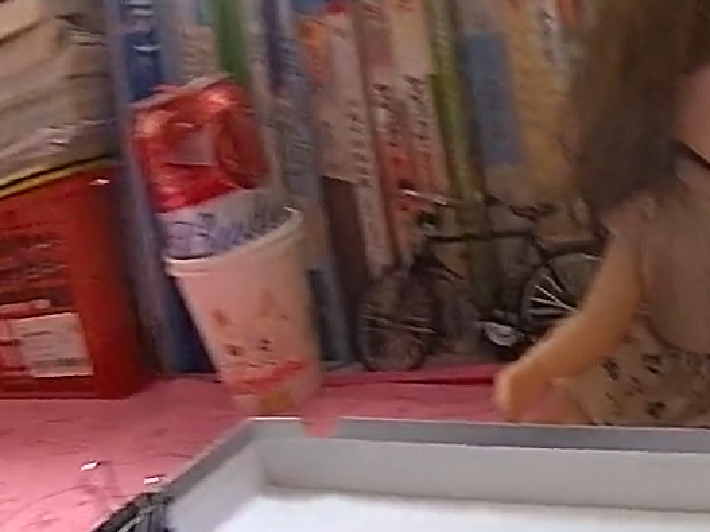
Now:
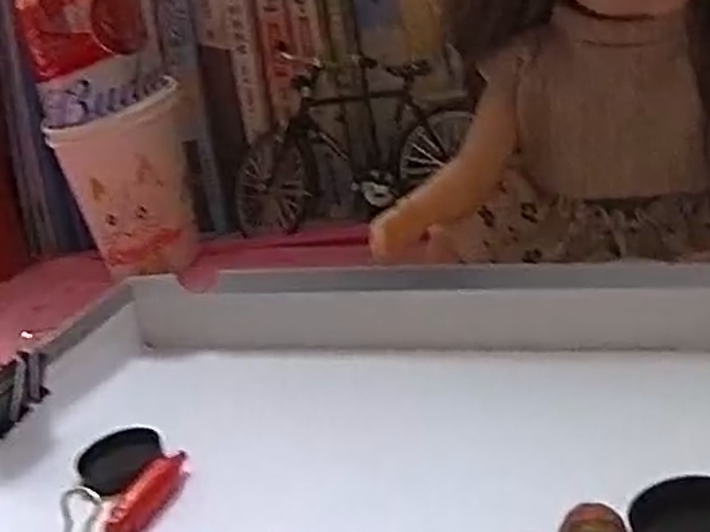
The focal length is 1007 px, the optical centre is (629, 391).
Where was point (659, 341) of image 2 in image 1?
out of view
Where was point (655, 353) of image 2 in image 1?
out of view
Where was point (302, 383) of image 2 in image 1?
out of view
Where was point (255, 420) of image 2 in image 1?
out of view
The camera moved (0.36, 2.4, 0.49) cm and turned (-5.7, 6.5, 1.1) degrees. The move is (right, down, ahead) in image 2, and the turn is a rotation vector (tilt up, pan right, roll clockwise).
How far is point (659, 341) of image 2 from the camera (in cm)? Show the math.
Same point in image 1: out of view, so can't triangulate
Estimated depth ≈ 37.7 cm
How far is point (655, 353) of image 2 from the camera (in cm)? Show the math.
Same point in image 1: out of view, so can't triangulate
Estimated depth ≈ 37.5 cm
